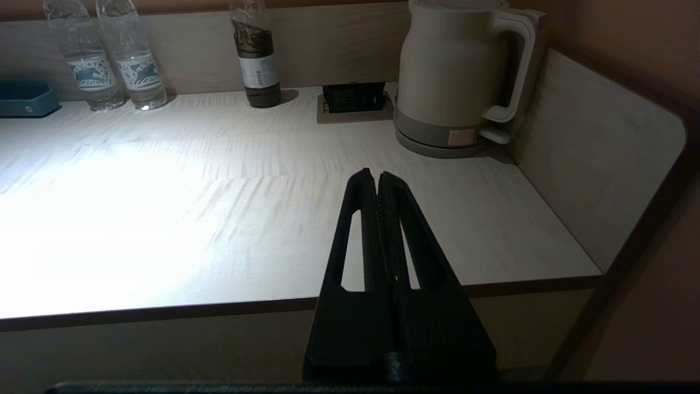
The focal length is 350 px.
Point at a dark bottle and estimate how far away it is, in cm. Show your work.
Position in the image: (254, 70)
Edge pixels: (238, 55), (273, 48)
Apparent span = √((273 - 238)² + (55 - 48)²) = 36 px
True span ≈ 6.1 cm
Depth = focal length · true span / apparent span = 350 · 6.1 / 36 = 59.3 cm
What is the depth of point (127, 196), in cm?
45.3
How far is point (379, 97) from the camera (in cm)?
64.6
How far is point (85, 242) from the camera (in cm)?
38.8
